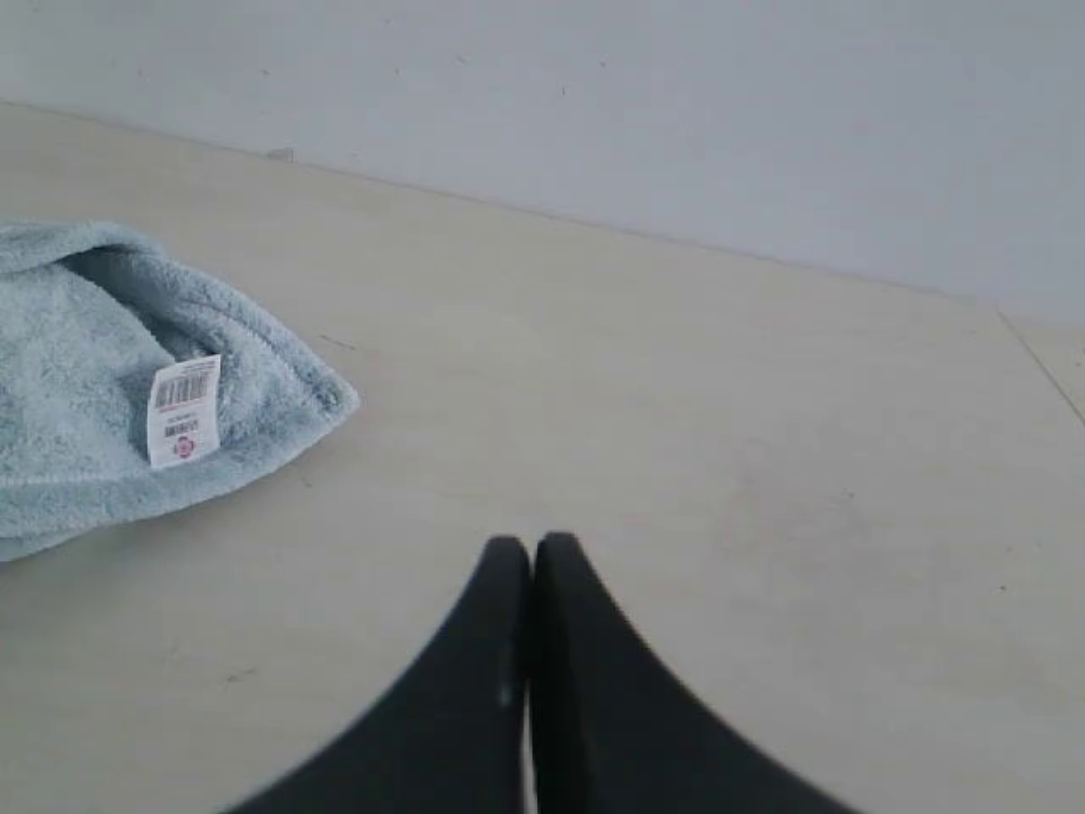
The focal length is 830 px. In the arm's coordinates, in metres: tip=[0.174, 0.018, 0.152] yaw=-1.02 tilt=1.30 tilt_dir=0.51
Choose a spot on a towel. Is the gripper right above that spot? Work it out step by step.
Towel: pixel (102, 382)
Where the gripper would land: below the picture
Offset right in the picture ≈ -0.180 m
Offset up in the picture ≈ 0.241 m
Picture right, in the arm's axes = (cos(yaw), sin(yaw)) = (cos(-1.02), sin(-1.02)) = (0.523, -0.852)
Picture up, in the arm's axes = (-sin(yaw), cos(yaw)) = (0.852, 0.523)
Move = offset right × picture right + offset up × picture up = -0.180 × (0.523, -0.852) + 0.241 × (0.852, 0.523) = (0.111, 0.279) m
New position = tip + move = (0.174, 0.018) + (0.111, 0.279) = (0.285, 0.297) m
Length of the move = √(0.111² + 0.279²) = 0.300 m
Lined up (within 0.02 m)? 0.300 ≥ 0.02, so no
